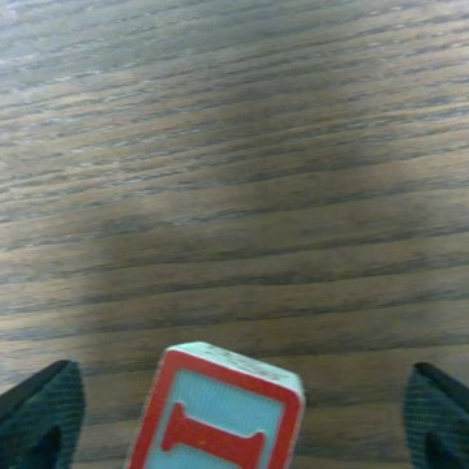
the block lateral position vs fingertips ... left: 0.2 cm
